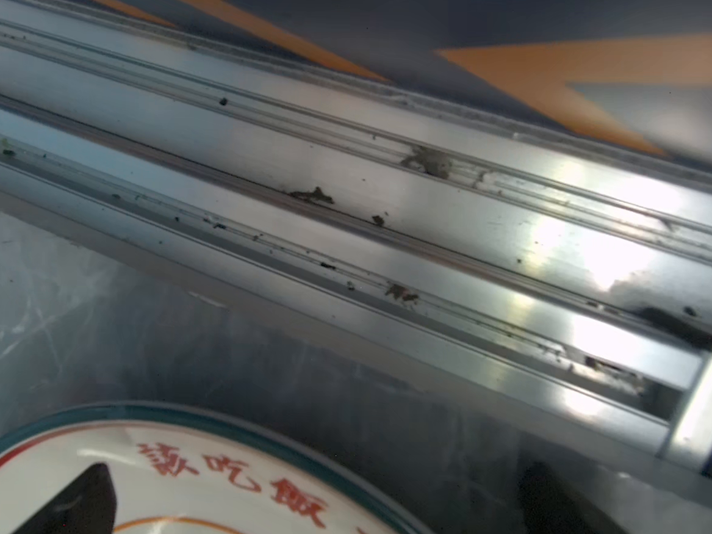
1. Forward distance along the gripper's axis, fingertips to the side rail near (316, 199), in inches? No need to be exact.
2
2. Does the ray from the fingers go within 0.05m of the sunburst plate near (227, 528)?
Yes.
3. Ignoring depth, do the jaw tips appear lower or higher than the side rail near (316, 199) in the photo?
Lower.
